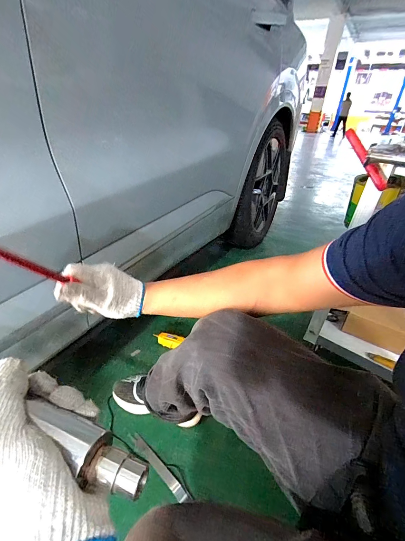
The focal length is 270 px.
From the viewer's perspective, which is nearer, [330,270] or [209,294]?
[330,270]

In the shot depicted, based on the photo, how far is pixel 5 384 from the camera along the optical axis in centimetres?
17.5

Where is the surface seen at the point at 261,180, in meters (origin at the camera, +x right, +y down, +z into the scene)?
(0.326, -0.495, 1.533)

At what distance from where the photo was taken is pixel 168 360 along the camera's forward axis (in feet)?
1.657

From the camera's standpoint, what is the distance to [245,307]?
435mm

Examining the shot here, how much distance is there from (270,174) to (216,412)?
1.499m

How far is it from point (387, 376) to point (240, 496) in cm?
52.5

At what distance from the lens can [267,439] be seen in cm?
36.2

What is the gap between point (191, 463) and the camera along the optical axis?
65.1 cm

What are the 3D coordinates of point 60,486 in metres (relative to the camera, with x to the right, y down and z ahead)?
(-0.079, 0.120, 0.144)

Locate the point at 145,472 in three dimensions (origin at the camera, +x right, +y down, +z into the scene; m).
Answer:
(-0.037, 0.132, 0.171)

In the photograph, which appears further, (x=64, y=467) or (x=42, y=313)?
(x=42, y=313)

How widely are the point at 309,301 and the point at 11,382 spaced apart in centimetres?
35.5

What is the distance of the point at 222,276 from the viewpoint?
0.453 metres

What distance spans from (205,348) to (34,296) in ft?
1.087

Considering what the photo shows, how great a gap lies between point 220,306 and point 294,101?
146.2 cm

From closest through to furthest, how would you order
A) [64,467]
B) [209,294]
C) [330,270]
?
[64,467]
[330,270]
[209,294]

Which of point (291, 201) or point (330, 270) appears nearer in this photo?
point (330, 270)

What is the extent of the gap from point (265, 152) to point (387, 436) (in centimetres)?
138.8

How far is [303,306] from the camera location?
40.2 centimetres

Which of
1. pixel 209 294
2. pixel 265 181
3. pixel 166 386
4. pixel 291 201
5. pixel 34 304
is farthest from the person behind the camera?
pixel 291 201

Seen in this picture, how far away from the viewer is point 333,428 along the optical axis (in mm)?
338

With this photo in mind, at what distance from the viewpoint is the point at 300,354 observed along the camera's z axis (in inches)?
14.86
